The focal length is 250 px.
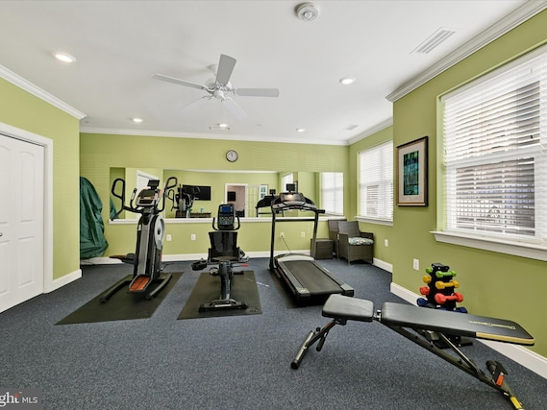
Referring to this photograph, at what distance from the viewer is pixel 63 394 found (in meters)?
1.69

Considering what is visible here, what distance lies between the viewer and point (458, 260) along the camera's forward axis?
8.02 feet

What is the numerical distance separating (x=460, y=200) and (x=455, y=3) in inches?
66.7

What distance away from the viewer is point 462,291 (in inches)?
94.1

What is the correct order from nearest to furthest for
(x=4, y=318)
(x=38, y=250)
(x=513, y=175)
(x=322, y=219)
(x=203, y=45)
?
(x=513, y=175) < (x=203, y=45) < (x=4, y=318) < (x=38, y=250) < (x=322, y=219)

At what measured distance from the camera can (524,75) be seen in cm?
190

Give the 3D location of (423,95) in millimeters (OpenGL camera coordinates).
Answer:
(1725, 1258, -2838)

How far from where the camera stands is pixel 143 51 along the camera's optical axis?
8.07 feet

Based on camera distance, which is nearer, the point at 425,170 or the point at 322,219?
the point at 425,170

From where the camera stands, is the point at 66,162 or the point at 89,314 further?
the point at 66,162

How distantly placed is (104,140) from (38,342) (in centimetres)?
390

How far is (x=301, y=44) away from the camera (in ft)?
7.58

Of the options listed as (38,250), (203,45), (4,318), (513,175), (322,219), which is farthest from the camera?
(322,219)

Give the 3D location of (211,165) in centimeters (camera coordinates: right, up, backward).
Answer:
(-130, 84, -543)

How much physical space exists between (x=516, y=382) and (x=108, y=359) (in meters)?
3.00

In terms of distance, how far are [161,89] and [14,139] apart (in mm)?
1782

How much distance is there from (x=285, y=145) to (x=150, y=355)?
4584 mm

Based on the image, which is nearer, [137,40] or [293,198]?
[137,40]

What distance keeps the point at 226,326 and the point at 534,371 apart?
2.48 meters

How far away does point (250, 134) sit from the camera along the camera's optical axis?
539 centimetres

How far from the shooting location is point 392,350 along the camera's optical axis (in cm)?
207

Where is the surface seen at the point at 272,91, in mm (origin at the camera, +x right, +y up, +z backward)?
(-5, 1178, -2627)

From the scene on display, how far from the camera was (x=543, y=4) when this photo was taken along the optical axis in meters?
1.71
